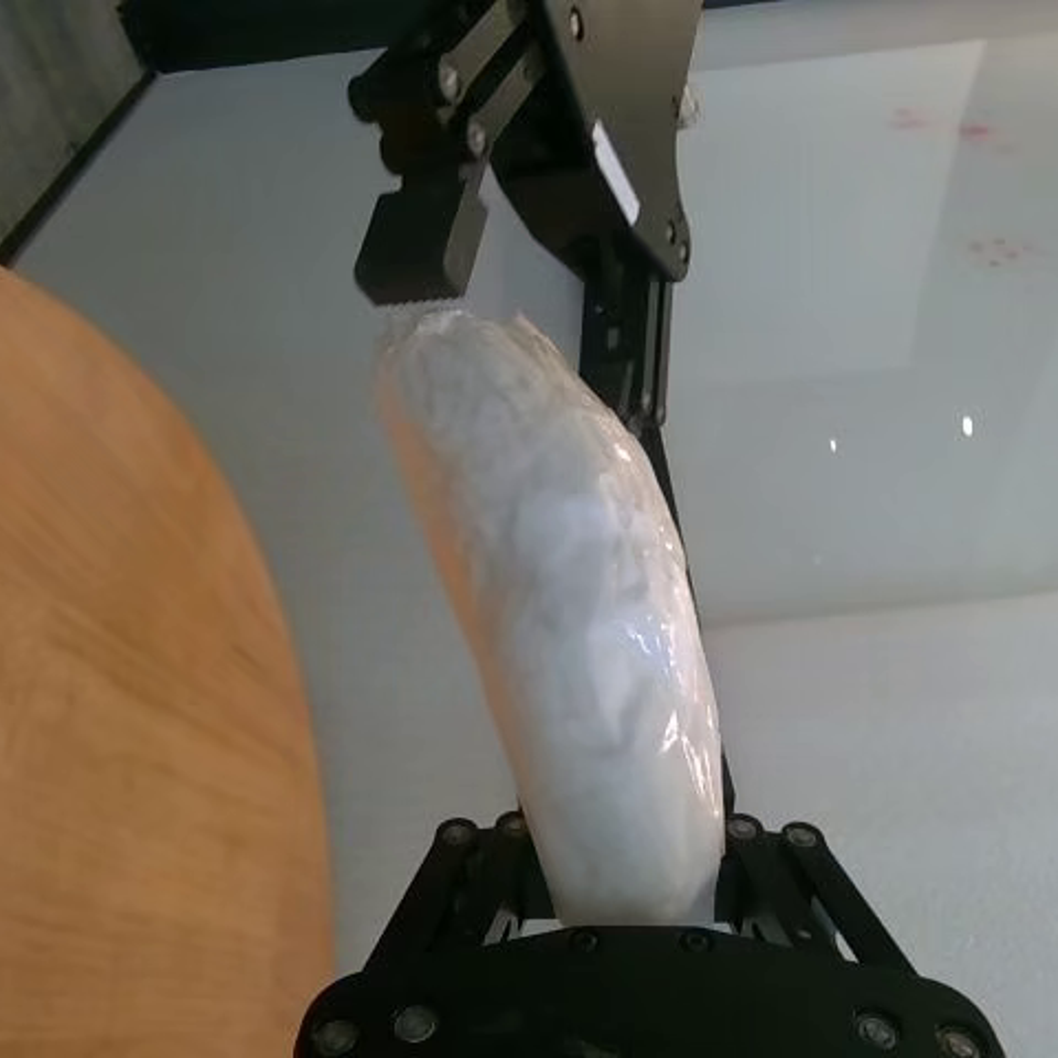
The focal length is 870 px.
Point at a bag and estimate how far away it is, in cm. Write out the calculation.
Location: (567, 640)
Edges: (469, 645), (686, 569)
Size in pixels = √((686 − 469)² + (645 − 569)²) = 230 px
Actual size ≈ 3.8 cm
Depth = focal length × actual size / size in pixels = 870 × 3.8 / 230 = 14.4 cm
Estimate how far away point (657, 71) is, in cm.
20.1
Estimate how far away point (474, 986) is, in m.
0.106
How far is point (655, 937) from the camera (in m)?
0.113
